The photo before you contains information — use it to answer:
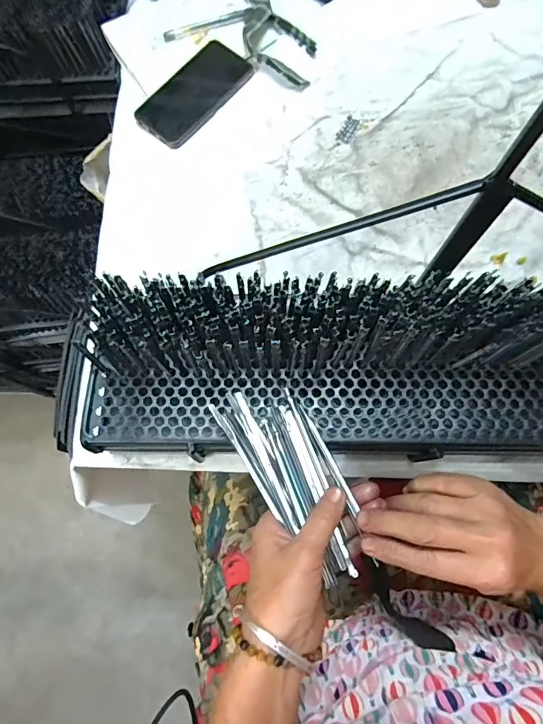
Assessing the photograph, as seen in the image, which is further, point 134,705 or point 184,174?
point 134,705

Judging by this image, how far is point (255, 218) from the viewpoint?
20.57 inches

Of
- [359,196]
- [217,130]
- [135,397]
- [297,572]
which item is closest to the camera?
[297,572]

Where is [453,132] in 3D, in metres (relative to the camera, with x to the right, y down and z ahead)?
(0.224, -0.283, 0.535)

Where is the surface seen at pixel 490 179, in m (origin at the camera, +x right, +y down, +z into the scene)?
(0.129, -0.108, 0.256)

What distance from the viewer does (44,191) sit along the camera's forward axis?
72.3 cm

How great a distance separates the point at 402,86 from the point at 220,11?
0.290 metres

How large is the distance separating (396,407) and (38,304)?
22.08 inches

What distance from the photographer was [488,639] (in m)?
0.393

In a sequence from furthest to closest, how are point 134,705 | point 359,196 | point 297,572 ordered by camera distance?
point 134,705 → point 359,196 → point 297,572

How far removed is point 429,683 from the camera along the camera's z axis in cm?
30.9

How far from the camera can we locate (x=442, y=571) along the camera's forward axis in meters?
0.278

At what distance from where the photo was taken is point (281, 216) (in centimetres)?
52.2

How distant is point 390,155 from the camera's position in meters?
0.535

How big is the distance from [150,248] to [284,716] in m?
0.464

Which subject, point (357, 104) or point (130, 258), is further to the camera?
point (357, 104)

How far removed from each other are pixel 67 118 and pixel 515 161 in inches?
30.45

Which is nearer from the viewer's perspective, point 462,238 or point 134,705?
point 462,238

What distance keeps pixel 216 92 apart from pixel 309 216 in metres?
0.235

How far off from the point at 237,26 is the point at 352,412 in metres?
0.571

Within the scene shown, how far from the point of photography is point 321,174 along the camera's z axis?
53.9 centimetres

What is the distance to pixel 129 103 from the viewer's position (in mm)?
581

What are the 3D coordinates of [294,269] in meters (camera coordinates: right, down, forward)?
(0.026, -0.108, 0.507)
